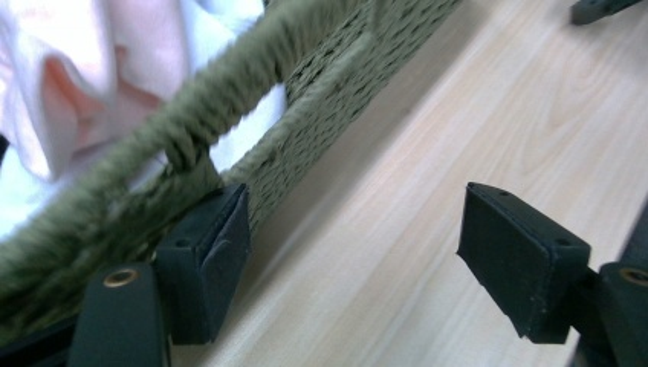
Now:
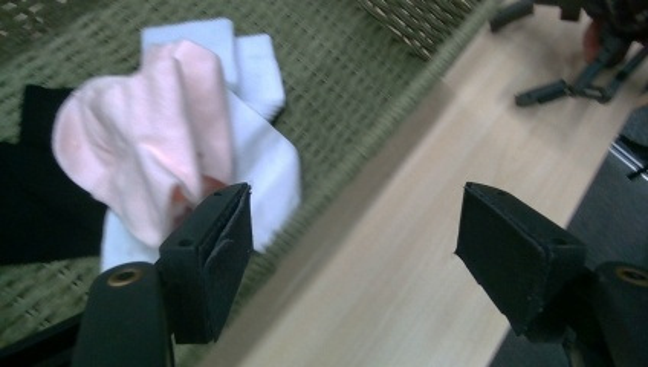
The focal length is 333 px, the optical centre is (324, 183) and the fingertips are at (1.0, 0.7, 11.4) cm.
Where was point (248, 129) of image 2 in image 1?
[212, 44]
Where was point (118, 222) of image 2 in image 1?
[15, 156]
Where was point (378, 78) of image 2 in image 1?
out of view
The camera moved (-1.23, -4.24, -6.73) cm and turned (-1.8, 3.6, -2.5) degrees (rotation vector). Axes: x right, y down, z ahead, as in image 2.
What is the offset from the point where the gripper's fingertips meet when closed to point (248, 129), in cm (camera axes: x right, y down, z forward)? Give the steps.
Same point in image 1: (212, 44)
Lens distortion: small
Corrected for the turn = (212, 44) rotated by (1.8, -3.6, 2.5) degrees = (193, 23)
Parallax in y = 23 - 129 = -106 px
Pixels from centre = 23 - 183 = -160 px
Depth = (focal length * move down - pixels from centre * move ahead) / parallax = (333 * (-4.24) - (-160) * (-6.73)) / (-106) = (-1411.92 - 1076.8) / (-106) = -2488.72 / (-106) = 23.5 cm
Right of the camera = (x - centre x) * depth / focal length = (248 - 324) * 23.5 / 333 = -5.4 cm
Down from the camera = (y - centre y) * depth / focal length = (129 - 183) * 23.5 / 333 = -3.8 cm
From the fingertips = (right, down, depth) - fingertips = (-5.4, -3.8, 23.5) - (1.0, 0.7, 11.4) = (-6.4, -4.5, 12.1) cm
Between the fingers? no
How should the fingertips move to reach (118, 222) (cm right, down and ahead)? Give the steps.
Same point in image 1: (15, 156)
Lens distortion: small
Corrected for the turn = (15, 156) rotated by (1.8, -3.6, 2.5) degrees = (-26, 128)
Parallax in x = -26 - 118 = -144 px
Pixels from centre = -26 - 324 = -350 px
Depth = (focal length * move right - pixels from centre * move ahead) / parallax = (333 * (-1.23) - (-350) * (-6.73)) / (-144) = (-409.59 - 2355.5) / (-144) = -2765.09 / (-144) = 19.2 cm
Right of the camera = (x - centre x) * depth / focal length = (118 - 324) * 19.2 / 333 = -11.9 cm
Down from the camera = (y - centre y) * depth / focal length = (222 - 183) * 19.2 / 333 = 2.2 cm
From the fingertips = (right, down, depth) - fingertips = (-11.9, 2.2, 19.2) - (1.0, 0.7, 11.4) = (-12.9, 1.5, 7.8) cm
Between the fingers? no
